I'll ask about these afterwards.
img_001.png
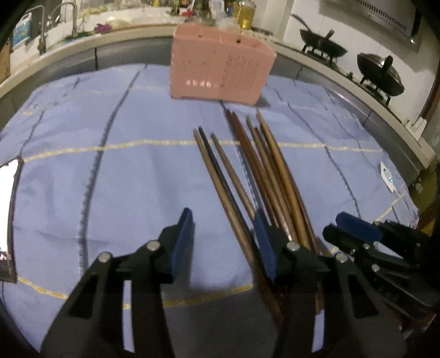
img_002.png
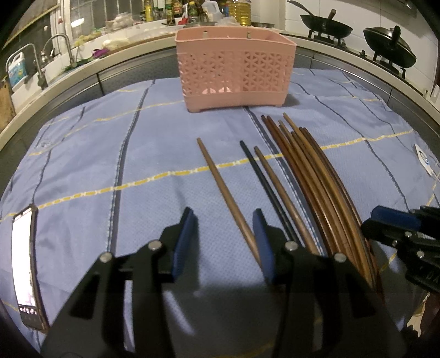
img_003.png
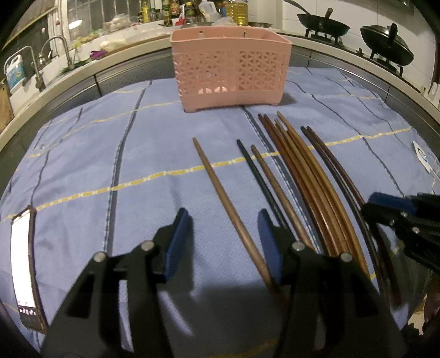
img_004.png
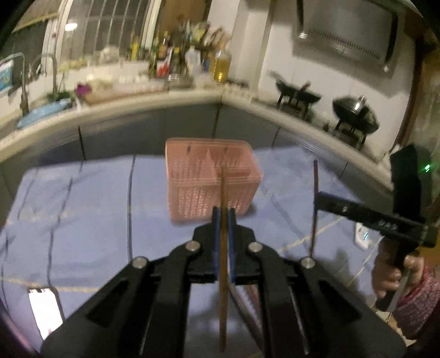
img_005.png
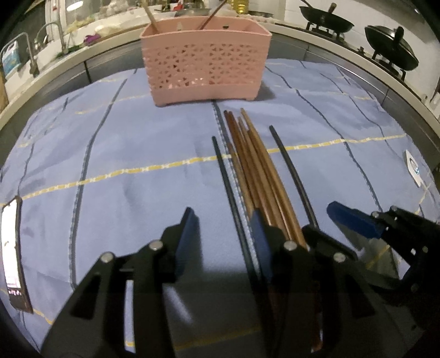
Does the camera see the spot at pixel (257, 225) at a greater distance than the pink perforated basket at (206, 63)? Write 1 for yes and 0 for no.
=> 0
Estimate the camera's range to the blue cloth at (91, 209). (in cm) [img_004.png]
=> The distance from the camera to the blue cloth at (91, 209) comes out to 25.2 centimetres.
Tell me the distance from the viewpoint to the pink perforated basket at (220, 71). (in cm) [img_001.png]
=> The z-distance from the camera to the pink perforated basket at (220, 71) is 22.3 centimetres.
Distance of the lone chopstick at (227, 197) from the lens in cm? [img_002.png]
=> From where the picture was taken, the lone chopstick at (227, 197) is about 13.6 centimetres away.
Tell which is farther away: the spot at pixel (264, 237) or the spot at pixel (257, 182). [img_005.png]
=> Looking at the spot at pixel (264, 237) and the spot at pixel (257, 182), the one further back is the spot at pixel (257, 182).
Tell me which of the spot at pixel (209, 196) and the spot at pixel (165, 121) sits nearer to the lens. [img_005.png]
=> Comparing how far the spot at pixel (209, 196) and the spot at pixel (165, 121) are from the camera, the nearer is the spot at pixel (209, 196).
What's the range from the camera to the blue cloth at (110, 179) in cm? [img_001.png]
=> The distance between the lens and the blue cloth at (110, 179) is 13.4 centimetres.
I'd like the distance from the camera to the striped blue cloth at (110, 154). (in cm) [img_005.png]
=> Relative to the camera, the striped blue cloth at (110, 154) sits at a depth of 15.5 centimetres.
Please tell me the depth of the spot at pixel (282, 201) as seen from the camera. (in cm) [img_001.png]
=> Judging by eye, the spot at pixel (282, 201) is 16.3 centimetres from the camera.
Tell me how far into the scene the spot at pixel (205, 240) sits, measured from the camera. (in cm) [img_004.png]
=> The image puts the spot at pixel (205, 240) at a depth of 8.2 centimetres.
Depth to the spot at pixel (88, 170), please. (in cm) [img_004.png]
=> The depth of the spot at pixel (88, 170) is 33.0 centimetres.
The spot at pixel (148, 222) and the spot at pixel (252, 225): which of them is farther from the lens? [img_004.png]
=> Between the spot at pixel (148, 222) and the spot at pixel (252, 225), the more distant from the lens is the spot at pixel (252, 225).
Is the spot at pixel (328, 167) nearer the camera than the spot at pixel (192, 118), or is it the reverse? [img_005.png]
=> Between the spot at pixel (192, 118) and the spot at pixel (328, 167), the nearer to the camera turns out to be the spot at pixel (328, 167).
